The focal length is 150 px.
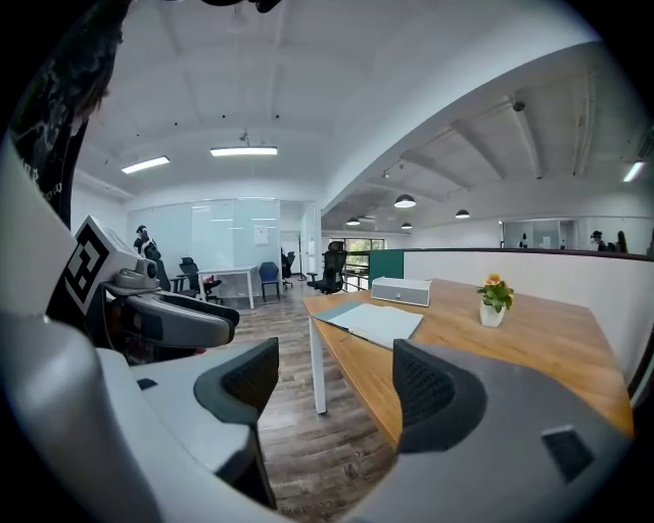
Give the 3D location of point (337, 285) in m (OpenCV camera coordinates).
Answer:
(0.117, 0.336, 2.591)

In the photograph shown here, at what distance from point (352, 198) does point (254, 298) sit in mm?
4496

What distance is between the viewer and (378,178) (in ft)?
13.529

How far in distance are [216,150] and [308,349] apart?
3496mm

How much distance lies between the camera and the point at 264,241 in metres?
3.571

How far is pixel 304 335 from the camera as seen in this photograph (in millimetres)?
1809

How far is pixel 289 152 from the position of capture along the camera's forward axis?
315.5cm

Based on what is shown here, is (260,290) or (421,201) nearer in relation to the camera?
(260,290)

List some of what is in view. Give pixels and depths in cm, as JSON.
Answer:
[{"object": "notebook", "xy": [378, 321], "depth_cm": 44.1}]

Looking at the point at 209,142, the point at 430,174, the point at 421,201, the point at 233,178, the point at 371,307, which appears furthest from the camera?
the point at 421,201

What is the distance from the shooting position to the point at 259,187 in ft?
11.102

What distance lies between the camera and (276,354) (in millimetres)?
83

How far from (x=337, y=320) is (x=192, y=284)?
3.767 metres

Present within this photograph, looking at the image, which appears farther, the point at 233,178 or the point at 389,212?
the point at 389,212

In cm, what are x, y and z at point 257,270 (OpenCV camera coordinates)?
(-174.5, 10.7, 345.5)

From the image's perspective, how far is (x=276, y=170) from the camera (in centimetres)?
345.2

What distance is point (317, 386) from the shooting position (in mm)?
726

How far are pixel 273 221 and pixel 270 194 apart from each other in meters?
0.671
